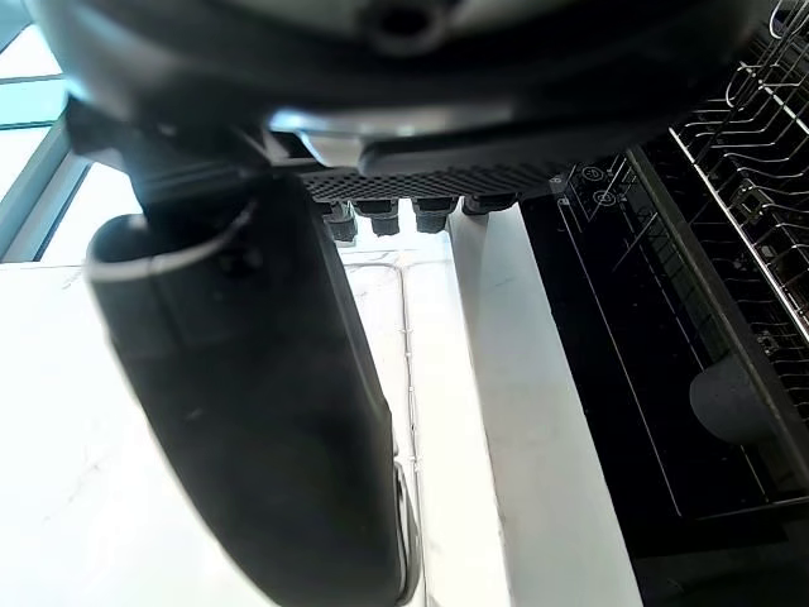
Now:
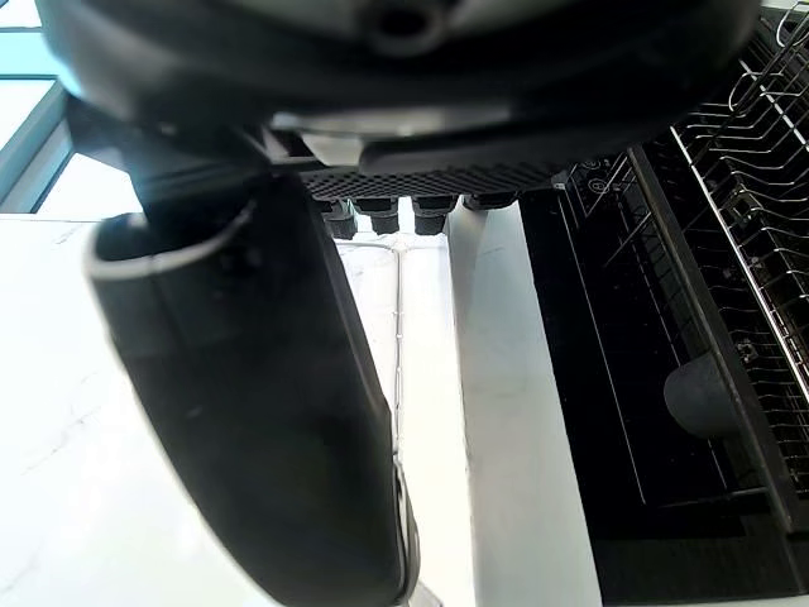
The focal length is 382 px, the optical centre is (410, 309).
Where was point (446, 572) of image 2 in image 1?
out of view
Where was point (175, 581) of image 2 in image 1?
out of view
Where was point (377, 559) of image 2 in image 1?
on the gripper
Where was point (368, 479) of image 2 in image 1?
on the gripper
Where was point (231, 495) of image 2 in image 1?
on the gripper
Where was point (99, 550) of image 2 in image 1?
out of view
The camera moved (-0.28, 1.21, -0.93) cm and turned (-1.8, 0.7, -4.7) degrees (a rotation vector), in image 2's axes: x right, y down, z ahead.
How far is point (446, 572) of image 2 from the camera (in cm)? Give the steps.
Same point in image 1: out of view, so can't triangulate
Depth: about 11.3 cm
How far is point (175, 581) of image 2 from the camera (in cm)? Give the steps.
Same point in image 1: out of view, so can't triangulate
Depth: about 13.6 cm
